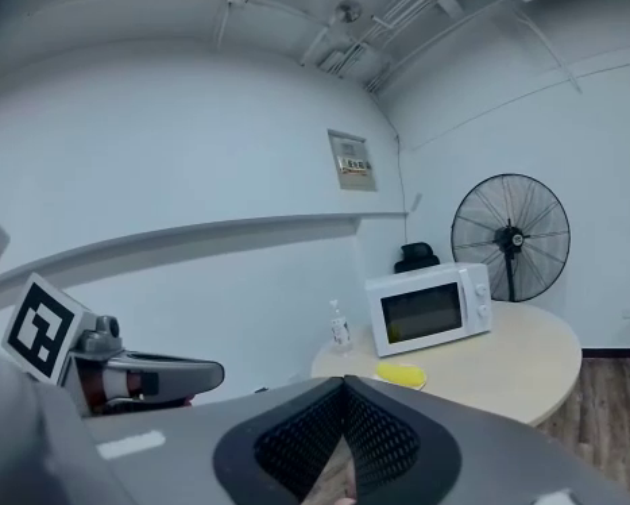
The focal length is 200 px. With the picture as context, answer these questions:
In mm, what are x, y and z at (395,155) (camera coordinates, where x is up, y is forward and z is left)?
(1068, 2024, -841)

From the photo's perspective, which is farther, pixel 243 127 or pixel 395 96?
pixel 395 96

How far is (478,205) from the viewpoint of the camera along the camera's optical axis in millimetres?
1014

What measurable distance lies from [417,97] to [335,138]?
1.063 meters

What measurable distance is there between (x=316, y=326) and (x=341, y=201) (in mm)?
960

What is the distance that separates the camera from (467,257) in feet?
3.569

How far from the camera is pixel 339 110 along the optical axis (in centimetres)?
173.7

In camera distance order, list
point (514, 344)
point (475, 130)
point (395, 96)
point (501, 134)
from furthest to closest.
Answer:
point (395, 96)
point (475, 130)
point (501, 134)
point (514, 344)

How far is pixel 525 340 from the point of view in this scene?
0.393 metres

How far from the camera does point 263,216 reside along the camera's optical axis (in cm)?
124.5

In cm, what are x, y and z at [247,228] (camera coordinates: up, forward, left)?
(15.8, 133.2, 44.0)

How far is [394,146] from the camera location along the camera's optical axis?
80.26 inches

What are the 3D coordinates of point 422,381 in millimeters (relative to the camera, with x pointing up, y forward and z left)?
(-323, 403, -267)

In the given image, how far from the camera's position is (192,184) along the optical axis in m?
1.081

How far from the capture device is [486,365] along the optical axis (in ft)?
1.249

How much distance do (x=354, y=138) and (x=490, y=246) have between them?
4.860 feet

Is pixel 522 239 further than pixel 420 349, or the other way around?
pixel 522 239

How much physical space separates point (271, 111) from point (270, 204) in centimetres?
76.0

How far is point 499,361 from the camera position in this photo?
370 millimetres

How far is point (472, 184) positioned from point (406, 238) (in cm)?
80.1

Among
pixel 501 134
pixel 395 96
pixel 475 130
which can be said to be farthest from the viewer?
pixel 395 96

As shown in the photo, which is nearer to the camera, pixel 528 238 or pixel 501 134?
pixel 528 238

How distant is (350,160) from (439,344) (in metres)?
1.630
